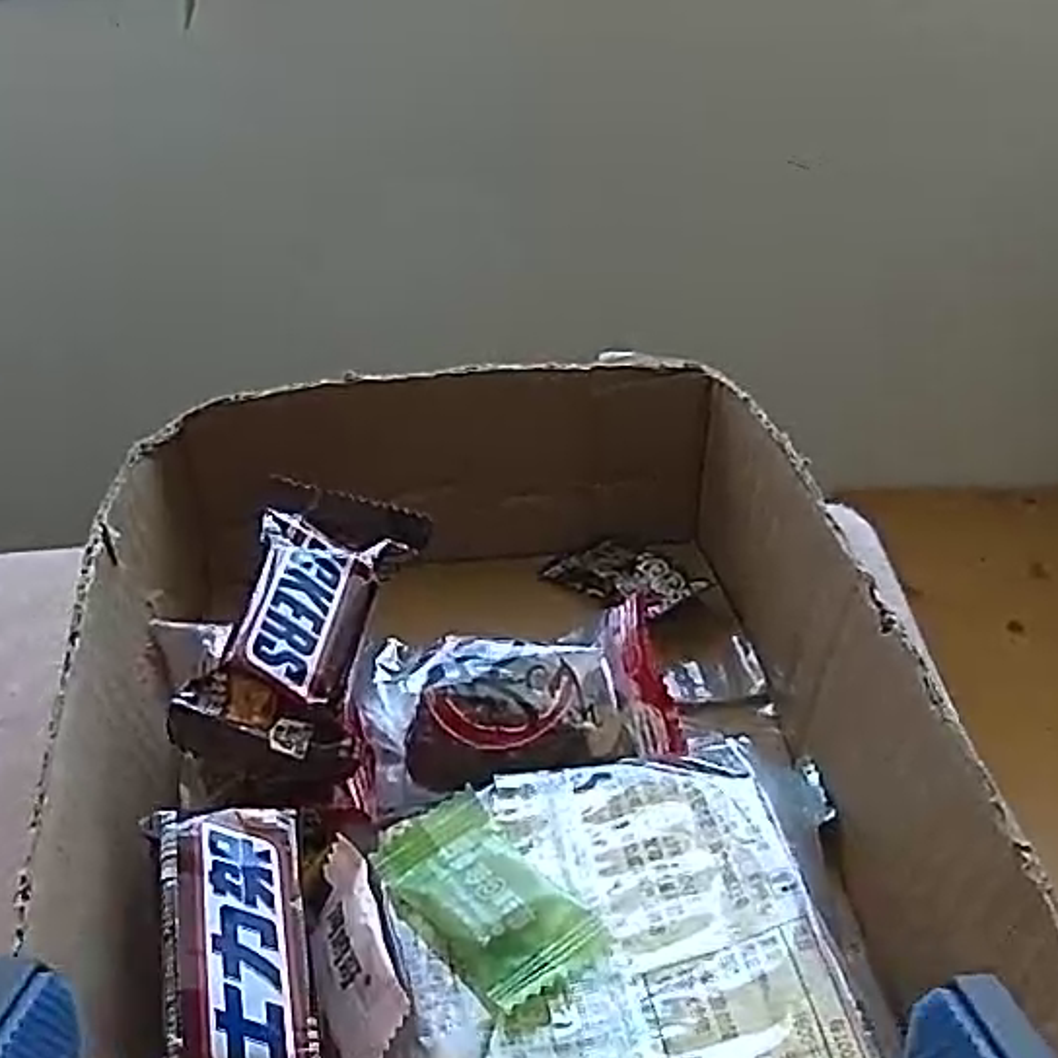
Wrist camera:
Operator: Is the green sachet narrow enough for the robot's fingers, which open to 4.4 cm? Yes or no?
Robot: Yes
Operator: To reach the large bagged bread loaf, does the shallow cardboard box at x=86, y=677 need to go left or right, judging by the image?
Robot: right
Operator: If the shallow cardboard box at x=86, y=677 were picked up and set down at the green sachet, which way would it have moved across the image: left or right?
Robot: right
Operator: Picture-wise, does getting the shallow cardboard box at x=86, y=677 to the large bagged bread loaf require moving it down or up?
Robot: down
